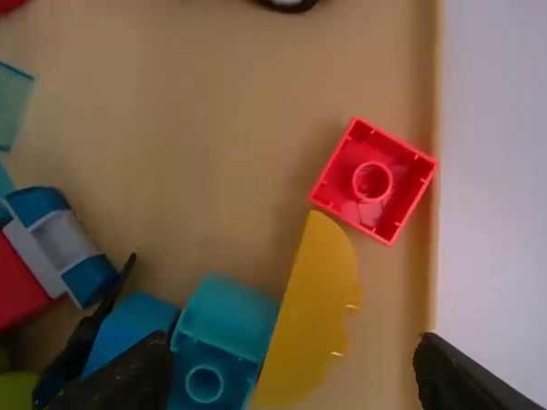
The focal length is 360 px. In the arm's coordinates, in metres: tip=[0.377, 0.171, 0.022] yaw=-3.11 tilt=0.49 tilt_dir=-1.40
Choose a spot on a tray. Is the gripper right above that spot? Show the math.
Tray: at (218, 119)
Going straight down, the gripper lands at: (296, 335)
Gap right in the image ≈ -0.032 m
Gap up in the image ≈ 0.077 m
Image right, in the arm's axes = (cos(yaw), sin(yaw)) = (cos(-3.11), sin(-3.11)) = (-1.000, -0.032)
Image up, in the arm's axes = (-sin(yaw), cos(yaw)) = (0.032, -1.000)
Move = gap right × image right + gap up × image up = -0.032 × (-1.000, -0.032) + 0.077 × (0.032, -1.000) = (0.034, -0.076) m
Goal = tip + move = (0.377, 0.171) + (0.034, -0.076) = (0.411, 0.095) m
Length of the move = √(0.034² + (-0.076)²) = 0.083 m
Lined up (within 0.02 m)? 0.083 ≥ 0.02, so no
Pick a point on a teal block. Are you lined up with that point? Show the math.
Teal block: at (224, 342)
Going straight down, the gripper lands at: (296, 335)
Gap right in the image ≈ -0.025 m
Gap up in the image ≈ -0.004 m
Image right, in the arm's axes = (cos(yaw), sin(yaw)) = (cos(-3.11), sin(-3.11)) = (-1.000, -0.032)
Image up, in the arm's axes = (-sin(yaw), cos(yaw)) = (0.032, -1.000)
Move = gap right × image right + gap up × image up = -0.025 × (-1.000, -0.032) + (-0.004) × (0.032, -1.000) = (0.025, 0.005) m
Goal = tip + move = (0.377, 0.171) + (0.025, 0.005) = (0.402, 0.176) m
Length of the move = √(0.025² + 0.005²) = 0.025 m
Lined up (within 0.02 m)? 0.025 ≥ 0.02, so no
